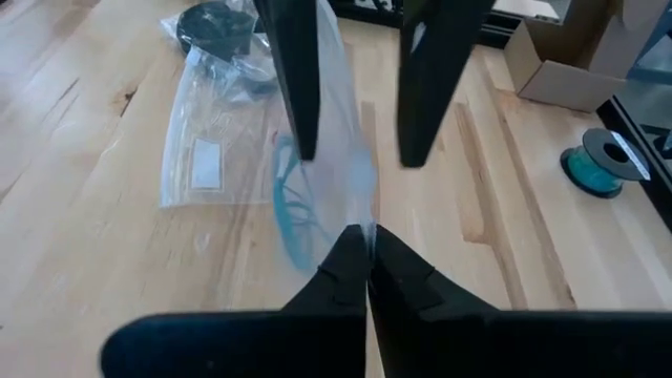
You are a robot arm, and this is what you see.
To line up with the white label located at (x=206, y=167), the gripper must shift left.
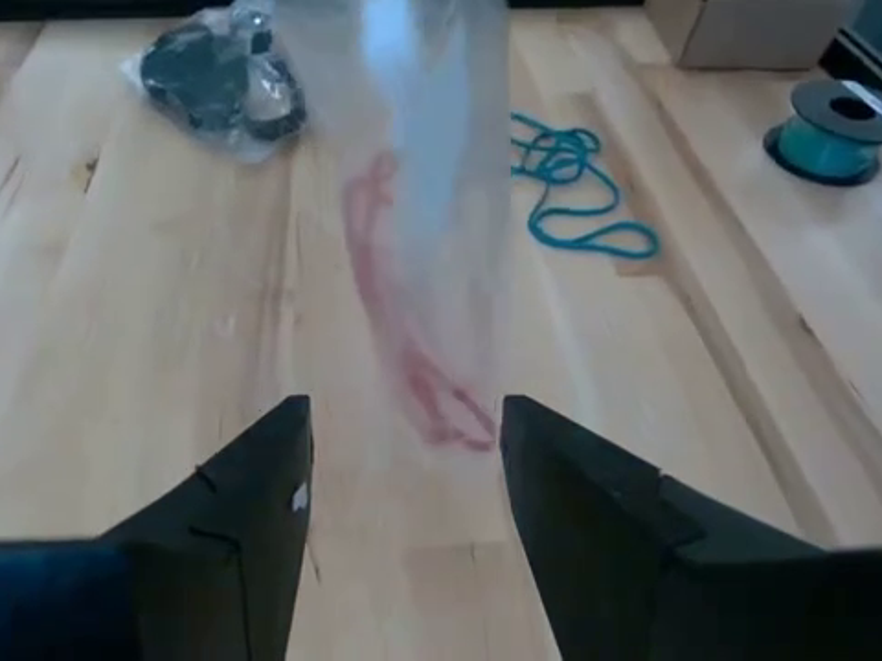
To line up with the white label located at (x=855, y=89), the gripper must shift right.
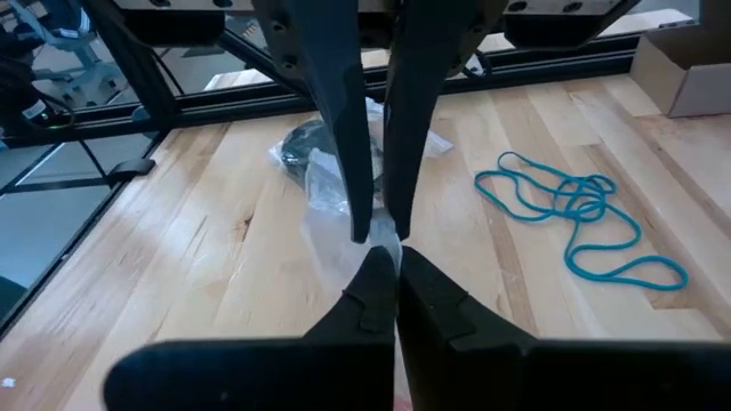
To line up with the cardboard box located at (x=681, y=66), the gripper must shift right.
